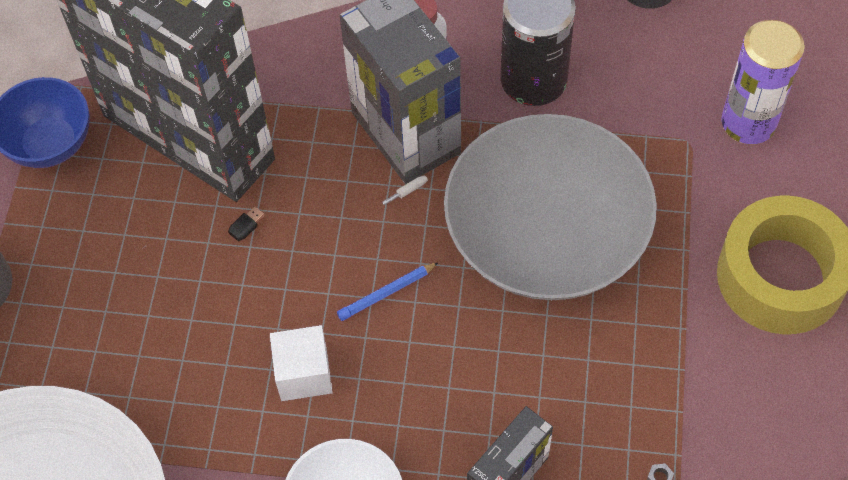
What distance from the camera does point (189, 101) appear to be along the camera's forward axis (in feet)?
4.014

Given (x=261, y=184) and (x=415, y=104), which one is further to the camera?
(x=261, y=184)

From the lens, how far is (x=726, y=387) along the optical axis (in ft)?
4.101

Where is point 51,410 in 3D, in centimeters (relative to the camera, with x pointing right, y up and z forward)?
(-32.1, -14.7, 122.6)

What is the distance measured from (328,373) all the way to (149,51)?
0.311 meters

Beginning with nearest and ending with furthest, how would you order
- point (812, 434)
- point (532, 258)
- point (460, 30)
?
point (812, 434) < point (532, 258) < point (460, 30)

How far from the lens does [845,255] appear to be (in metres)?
1.255

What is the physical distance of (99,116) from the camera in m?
1.399

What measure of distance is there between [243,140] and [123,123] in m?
0.155

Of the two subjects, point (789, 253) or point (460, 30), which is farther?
point (460, 30)

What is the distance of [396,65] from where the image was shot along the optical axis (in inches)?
48.25

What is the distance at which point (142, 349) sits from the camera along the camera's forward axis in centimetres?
127.9

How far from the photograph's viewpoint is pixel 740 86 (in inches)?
51.17

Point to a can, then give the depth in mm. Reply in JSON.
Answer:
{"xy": [762, 81], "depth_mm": 1272}

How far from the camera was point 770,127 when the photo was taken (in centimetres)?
134.2

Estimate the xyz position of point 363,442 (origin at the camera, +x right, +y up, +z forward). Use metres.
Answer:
(-0.051, -0.171, 1.204)

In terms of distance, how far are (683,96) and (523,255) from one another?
0.788ft

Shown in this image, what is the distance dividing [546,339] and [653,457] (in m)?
0.141

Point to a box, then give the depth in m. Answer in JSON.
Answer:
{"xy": [178, 82], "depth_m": 1.206}
